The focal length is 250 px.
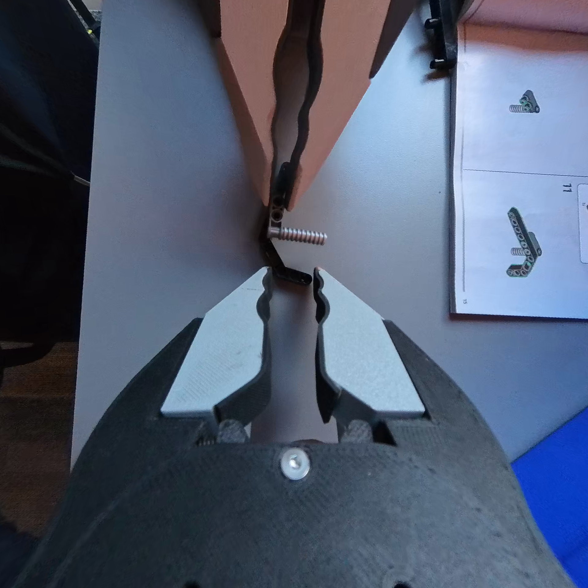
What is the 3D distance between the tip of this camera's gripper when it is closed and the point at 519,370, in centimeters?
16.0

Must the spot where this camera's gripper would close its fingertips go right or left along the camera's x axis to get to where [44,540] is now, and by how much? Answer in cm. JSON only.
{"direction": "left", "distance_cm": 4.3}

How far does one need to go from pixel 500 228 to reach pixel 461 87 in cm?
10.0

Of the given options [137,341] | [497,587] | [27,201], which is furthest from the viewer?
[27,201]

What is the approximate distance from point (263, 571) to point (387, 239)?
0.162 m

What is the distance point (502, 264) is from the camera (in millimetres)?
162

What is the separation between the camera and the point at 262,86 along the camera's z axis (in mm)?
100

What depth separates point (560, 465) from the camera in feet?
0.449

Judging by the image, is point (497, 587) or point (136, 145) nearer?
point (497, 587)

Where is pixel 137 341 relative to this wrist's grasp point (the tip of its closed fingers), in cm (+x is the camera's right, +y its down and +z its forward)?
(-9.8, 4.4, 0.2)

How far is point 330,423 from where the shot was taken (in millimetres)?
155

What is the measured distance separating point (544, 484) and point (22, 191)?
0.387m

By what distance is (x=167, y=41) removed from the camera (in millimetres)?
166

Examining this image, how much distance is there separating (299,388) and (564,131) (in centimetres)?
24.9

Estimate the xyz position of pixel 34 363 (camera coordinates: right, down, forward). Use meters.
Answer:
(-0.924, 0.247, 0.878)

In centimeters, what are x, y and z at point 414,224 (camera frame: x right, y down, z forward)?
(8.0, -4.6, 16.4)

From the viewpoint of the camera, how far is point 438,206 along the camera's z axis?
16.5cm

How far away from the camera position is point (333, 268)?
0.161 metres

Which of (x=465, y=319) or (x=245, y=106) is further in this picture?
(x=465, y=319)

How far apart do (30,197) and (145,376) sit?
22.4cm

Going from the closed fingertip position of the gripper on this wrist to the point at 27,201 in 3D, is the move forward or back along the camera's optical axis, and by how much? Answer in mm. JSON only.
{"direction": "forward", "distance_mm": 38}

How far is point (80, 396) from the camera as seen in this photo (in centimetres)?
15.2

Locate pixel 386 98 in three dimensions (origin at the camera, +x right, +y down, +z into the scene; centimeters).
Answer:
(6.3, -13.3, 16.8)

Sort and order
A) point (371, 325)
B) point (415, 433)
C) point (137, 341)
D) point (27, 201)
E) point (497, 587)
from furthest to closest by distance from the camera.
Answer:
1. point (27, 201)
2. point (137, 341)
3. point (371, 325)
4. point (415, 433)
5. point (497, 587)

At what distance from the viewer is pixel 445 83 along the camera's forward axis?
17.0 cm

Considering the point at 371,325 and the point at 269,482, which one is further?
the point at 371,325
